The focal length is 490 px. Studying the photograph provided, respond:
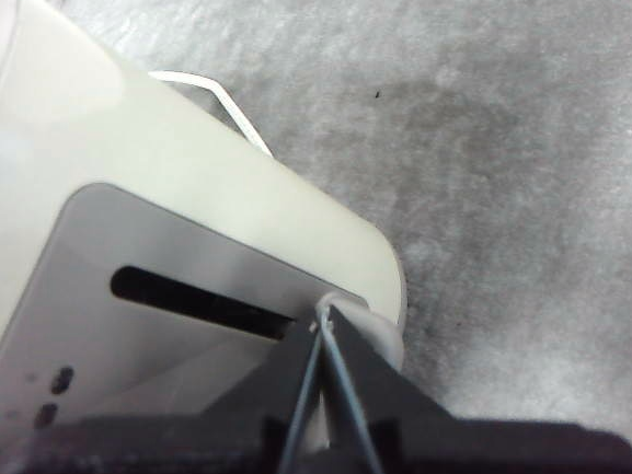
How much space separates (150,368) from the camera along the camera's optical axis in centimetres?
11.0

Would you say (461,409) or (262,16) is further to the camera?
(262,16)

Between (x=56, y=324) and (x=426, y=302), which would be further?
(x=426, y=302)

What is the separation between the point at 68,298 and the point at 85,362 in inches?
0.55

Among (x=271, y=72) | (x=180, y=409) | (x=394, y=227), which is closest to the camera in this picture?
(x=180, y=409)

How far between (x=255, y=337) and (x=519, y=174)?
0.134 m

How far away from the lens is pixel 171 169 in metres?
0.111

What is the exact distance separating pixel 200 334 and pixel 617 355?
0.136 m

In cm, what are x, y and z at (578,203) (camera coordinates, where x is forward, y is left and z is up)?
(18.6, -9.9, 1.3)

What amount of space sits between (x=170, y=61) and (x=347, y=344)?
1.289ft

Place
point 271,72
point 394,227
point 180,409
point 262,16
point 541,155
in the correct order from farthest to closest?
point 262,16 > point 271,72 > point 394,227 > point 541,155 > point 180,409

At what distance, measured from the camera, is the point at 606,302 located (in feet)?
0.559

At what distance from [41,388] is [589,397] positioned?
0.527 feet

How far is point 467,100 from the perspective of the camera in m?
0.229

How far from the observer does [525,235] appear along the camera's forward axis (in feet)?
0.636

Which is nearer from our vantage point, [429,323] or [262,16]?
[429,323]

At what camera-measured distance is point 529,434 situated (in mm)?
57

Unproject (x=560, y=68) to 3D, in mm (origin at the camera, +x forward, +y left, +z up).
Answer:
(207, -103, 71)

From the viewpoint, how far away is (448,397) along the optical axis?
192mm

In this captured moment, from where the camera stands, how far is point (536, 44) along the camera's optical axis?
0.218 m

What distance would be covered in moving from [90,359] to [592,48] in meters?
0.215

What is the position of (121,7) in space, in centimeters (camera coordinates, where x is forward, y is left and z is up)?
(55.2, 21.8, 25.8)

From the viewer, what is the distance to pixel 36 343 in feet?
0.301
